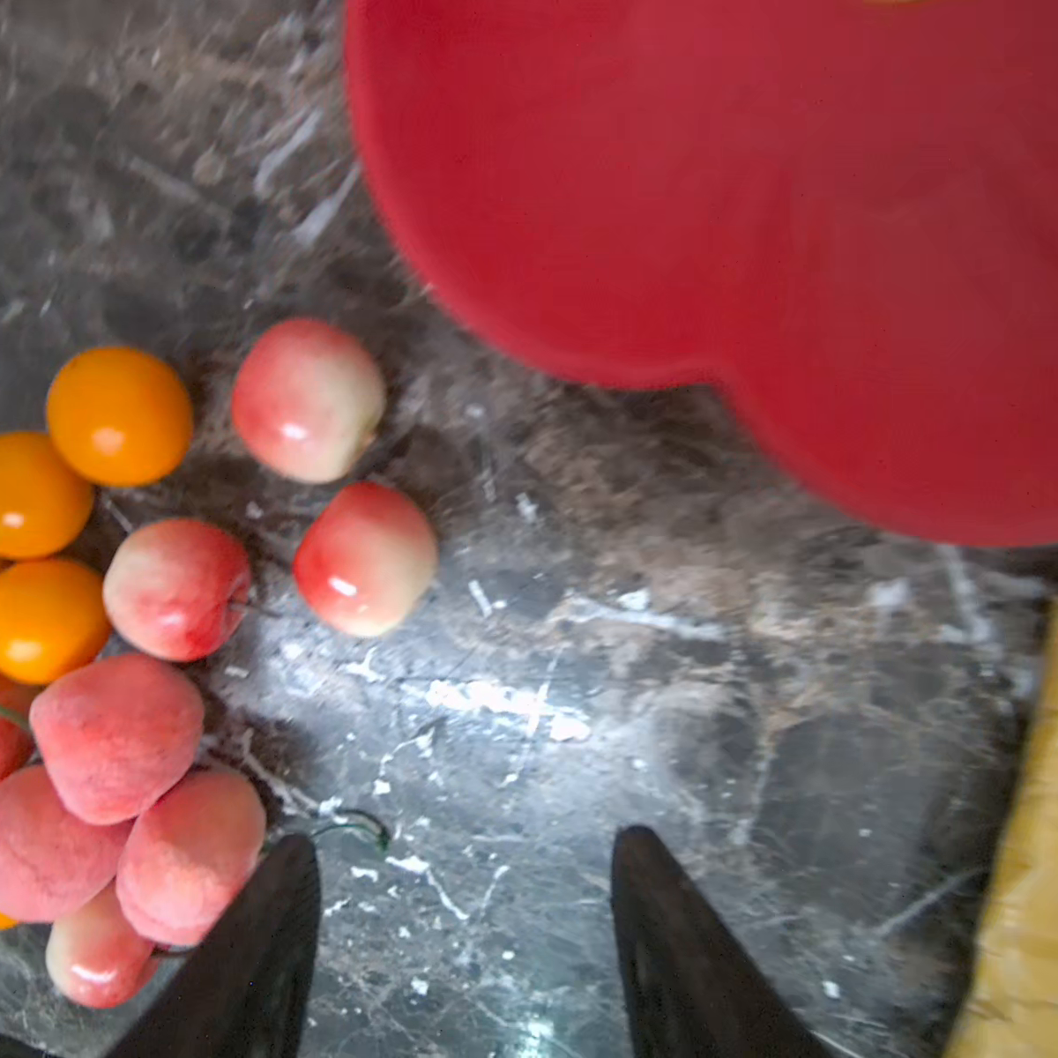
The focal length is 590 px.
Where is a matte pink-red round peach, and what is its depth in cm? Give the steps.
Location: (118, 718)
Edges: (89, 665), (156, 799)
Size in pixels = √((156 − 89)² + (799 − 665)²) = 150 px
True size ≈ 3.8 cm
Distance from the camera = focal length × true size ÷ size in pixels = 590 × 3.8 ÷ 150 = 14.9 cm
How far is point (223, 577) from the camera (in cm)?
15.2
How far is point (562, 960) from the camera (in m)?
0.187
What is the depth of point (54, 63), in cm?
15.7
